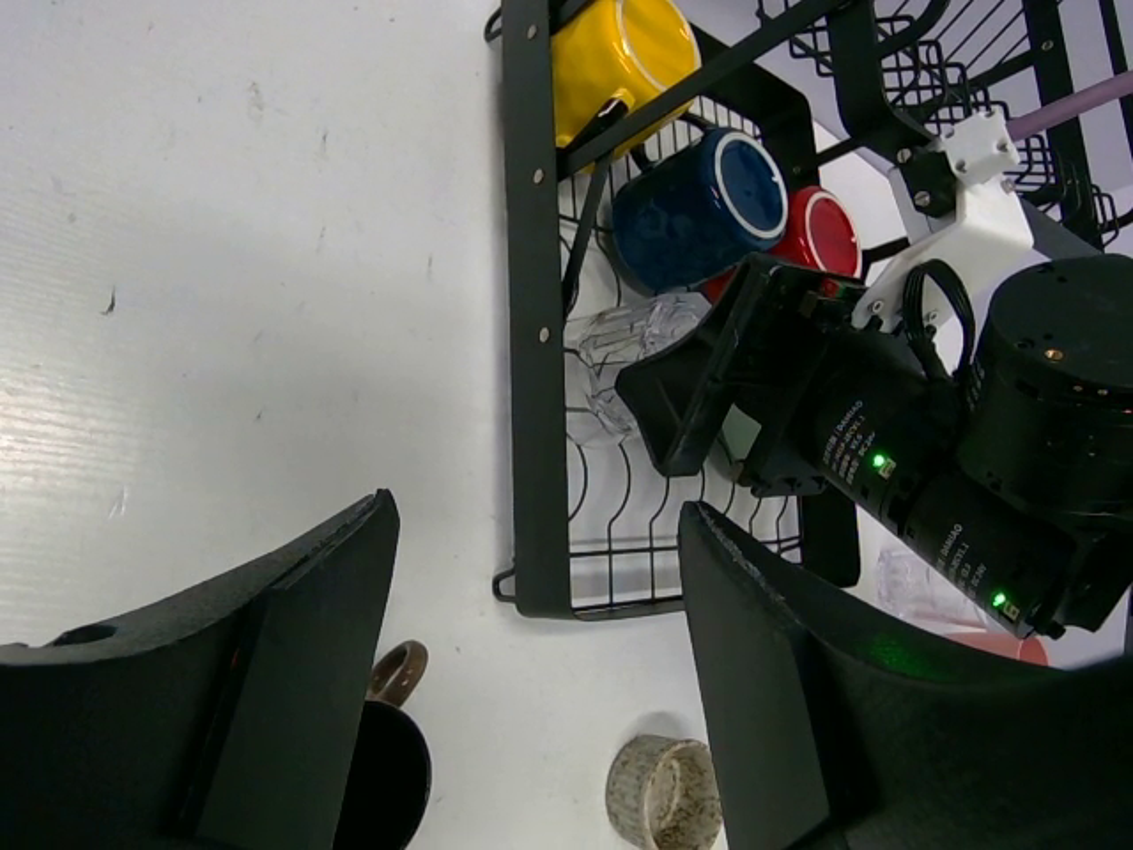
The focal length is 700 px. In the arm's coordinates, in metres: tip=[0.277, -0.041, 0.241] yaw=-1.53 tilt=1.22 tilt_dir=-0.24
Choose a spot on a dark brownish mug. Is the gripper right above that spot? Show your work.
Dark brownish mug: at (392, 765)
Spot straight below the gripper: (254, 555)
Error right in the image ≈ 0.046 m
Error up in the image ≈ -0.086 m
Image right, in the arm's axes = (cos(yaw), sin(yaw)) = (cos(-1.53), sin(-1.53)) = (0.041, -0.999)
Image up, in the arm's axes = (-sin(yaw), cos(yaw)) = (0.999, 0.041)
Move = error right × image right + error up × image up = 0.046 × (0.041, -0.999) + (-0.086) × (0.999, 0.041) = (-0.084, -0.049) m
Goal = tip + move = (0.277, -0.041) + (-0.084, -0.049) = (0.193, -0.090) m
Length of the move = √((-0.084)² + (-0.049)²) = 0.097 m
Lined up (within 0.02 m)? 0.097 ≥ 0.02, so no
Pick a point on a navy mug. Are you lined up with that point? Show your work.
Navy mug: at (705, 208)
Spot straight below the gripper: (254, 555)
Error right in the image ≈ 0.208 m
Error up in the image ≈ 0.213 m
Image right, in the arm's axes = (cos(yaw), sin(yaw)) = (cos(-1.53), sin(-1.53)) = (0.041, -0.999)
Image up, in the arm's axes = (-sin(yaw), cos(yaw)) = (0.999, 0.041)
Move = error right × image right + error up × image up = 0.208 × (0.041, -0.999) + 0.213 × (0.999, 0.041) = (0.221, -0.199) m
Goal = tip + move = (0.277, -0.041) + (0.221, -0.199) = (0.498, -0.240) m
Length of the move = √(0.221² + (-0.199)²) = 0.297 m
Lined up (within 0.02 m)? 0.297 ≥ 0.02, so no
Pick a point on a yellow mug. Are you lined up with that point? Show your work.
Yellow mug: at (624, 52)
Spot straight below the gripper: (254, 555)
Error right in the image ≈ 0.129 m
Error up in the image ≈ 0.272 m
Image right, in the arm's axes = (cos(yaw), sin(yaw)) = (cos(-1.53), sin(-1.53)) = (0.041, -0.999)
Image up, in the arm's axes = (-sin(yaw), cos(yaw)) = (0.999, 0.041)
Move = error right × image right + error up × image up = 0.129 × (0.041, -0.999) + 0.272 × (0.999, 0.041) = (0.277, -0.118) m
Goal = tip + move = (0.277, -0.041) + (0.277, -0.118) = (0.554, -0.159) m
Length of the move = √(0.277² + (-0.118)²) = 0.301 m
Lined up (within 0.02 m)? 0.301 ≥ 0.02, so no
